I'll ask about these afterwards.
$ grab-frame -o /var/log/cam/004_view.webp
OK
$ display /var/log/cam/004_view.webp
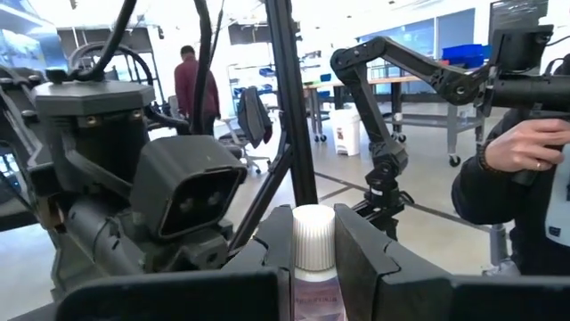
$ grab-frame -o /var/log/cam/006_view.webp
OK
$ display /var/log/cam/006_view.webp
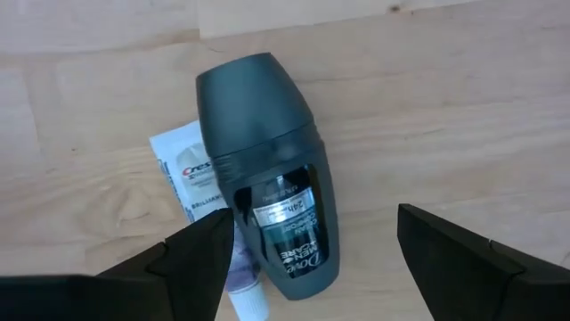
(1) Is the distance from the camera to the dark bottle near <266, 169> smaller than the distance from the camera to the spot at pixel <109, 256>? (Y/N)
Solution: Y
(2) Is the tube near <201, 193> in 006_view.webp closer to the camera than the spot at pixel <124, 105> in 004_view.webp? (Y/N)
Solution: Y
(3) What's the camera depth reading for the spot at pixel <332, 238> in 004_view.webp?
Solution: ~96 millimeters
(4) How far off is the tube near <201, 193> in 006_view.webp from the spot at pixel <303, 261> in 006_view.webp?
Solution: ~58 millimeters
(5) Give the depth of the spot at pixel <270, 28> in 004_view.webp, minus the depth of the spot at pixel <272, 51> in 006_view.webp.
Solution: 316 millimeters
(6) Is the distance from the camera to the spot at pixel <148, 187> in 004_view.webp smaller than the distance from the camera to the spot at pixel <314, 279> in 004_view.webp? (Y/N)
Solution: N
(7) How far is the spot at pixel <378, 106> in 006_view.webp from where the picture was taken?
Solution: ~139 millimeters
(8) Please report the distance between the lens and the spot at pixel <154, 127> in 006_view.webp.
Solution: ~146 millimeters
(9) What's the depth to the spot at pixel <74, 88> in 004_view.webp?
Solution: ~173 millimeters
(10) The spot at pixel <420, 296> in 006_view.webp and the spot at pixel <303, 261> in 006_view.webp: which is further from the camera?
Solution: The spot at pixel <420, 296> in 006_view.webp
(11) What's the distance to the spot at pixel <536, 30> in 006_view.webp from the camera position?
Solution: ~130 millimeters
